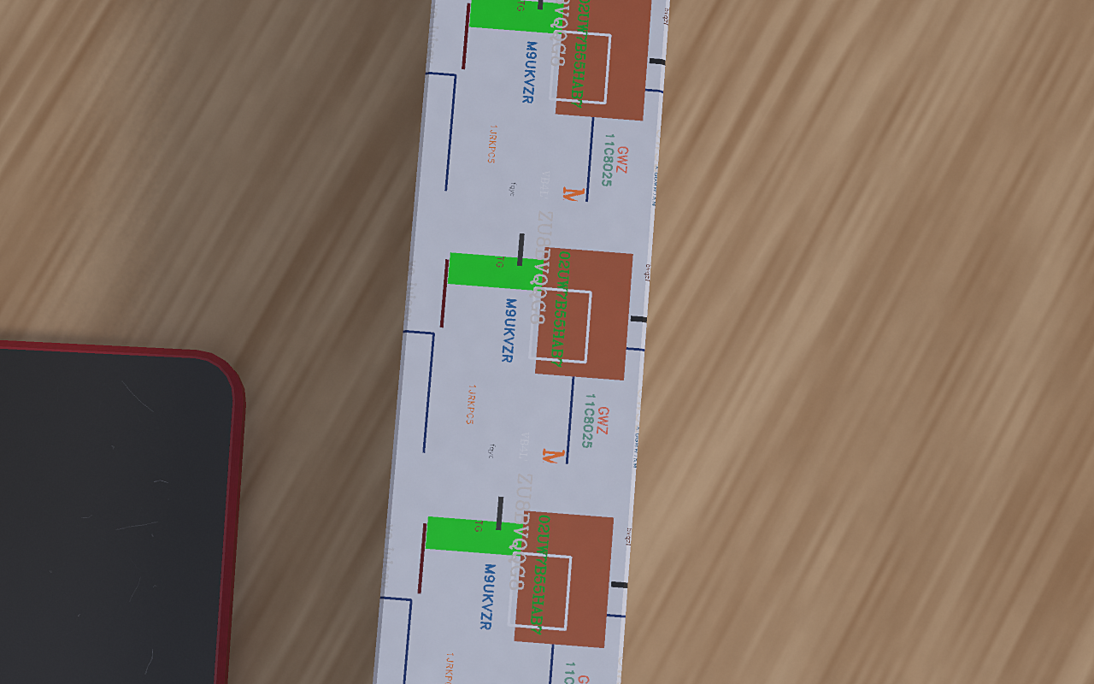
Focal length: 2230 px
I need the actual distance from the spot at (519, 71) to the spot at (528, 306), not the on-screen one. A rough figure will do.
0.05 m.
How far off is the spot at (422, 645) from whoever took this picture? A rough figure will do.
0.43 m.
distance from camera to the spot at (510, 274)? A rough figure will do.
0.43 m.
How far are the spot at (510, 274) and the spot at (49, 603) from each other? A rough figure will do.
0.12 m.
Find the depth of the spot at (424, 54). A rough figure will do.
0.48 m.
